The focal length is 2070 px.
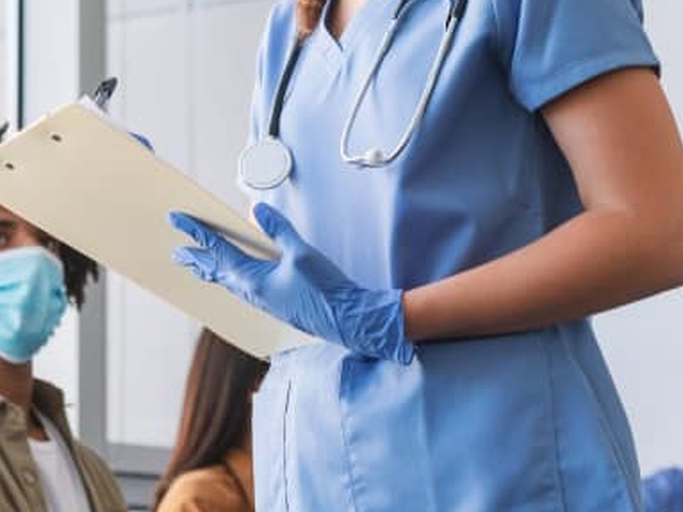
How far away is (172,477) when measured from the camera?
312 cm

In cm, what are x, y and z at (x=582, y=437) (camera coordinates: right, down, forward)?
(15, 12, 139)

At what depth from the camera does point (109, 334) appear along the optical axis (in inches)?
162

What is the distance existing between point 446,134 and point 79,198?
312 mm

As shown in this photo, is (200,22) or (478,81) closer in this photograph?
(478,81)

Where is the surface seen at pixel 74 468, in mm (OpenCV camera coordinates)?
(-393, 314, 3042)

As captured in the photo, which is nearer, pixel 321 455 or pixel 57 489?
pixel 321 455

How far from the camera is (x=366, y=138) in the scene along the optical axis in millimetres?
1458

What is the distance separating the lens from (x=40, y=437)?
3.03 m

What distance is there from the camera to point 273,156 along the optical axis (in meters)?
1.52

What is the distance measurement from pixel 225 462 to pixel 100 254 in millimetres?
1485

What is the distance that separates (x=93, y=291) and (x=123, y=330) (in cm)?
22

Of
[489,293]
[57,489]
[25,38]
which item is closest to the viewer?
[489,293]

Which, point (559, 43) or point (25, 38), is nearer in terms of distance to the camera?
point (559, 43)

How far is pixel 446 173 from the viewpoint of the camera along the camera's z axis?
1428mm

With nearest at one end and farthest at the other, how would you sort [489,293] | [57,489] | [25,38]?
[489,293] < [57,489] < [25,38]

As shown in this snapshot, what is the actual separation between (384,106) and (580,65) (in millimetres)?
139

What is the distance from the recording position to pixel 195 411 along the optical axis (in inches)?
123

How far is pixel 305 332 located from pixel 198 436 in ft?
5.34

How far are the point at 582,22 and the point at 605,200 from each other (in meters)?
0.12

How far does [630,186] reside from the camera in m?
1.40

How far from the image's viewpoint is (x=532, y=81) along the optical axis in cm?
142

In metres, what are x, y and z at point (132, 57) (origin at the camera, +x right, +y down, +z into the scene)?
(-0.43, -0.41, 4.25)
